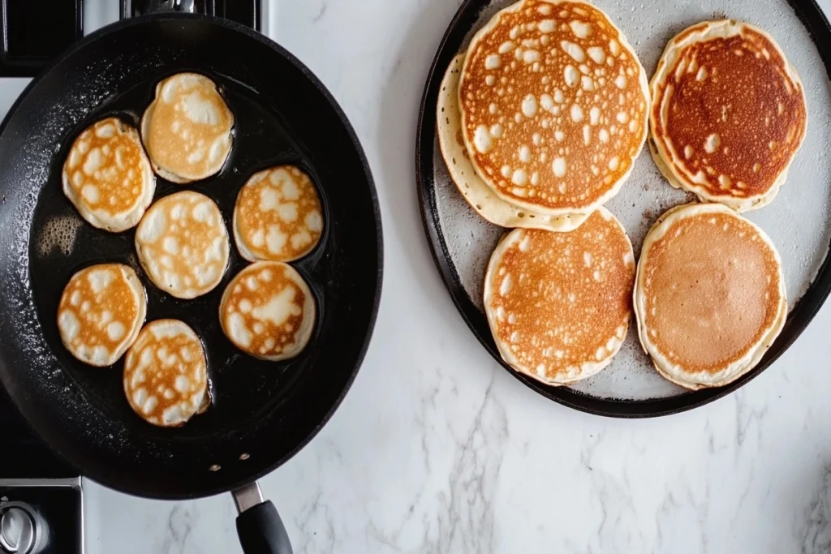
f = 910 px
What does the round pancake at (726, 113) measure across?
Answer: 11.3 cm
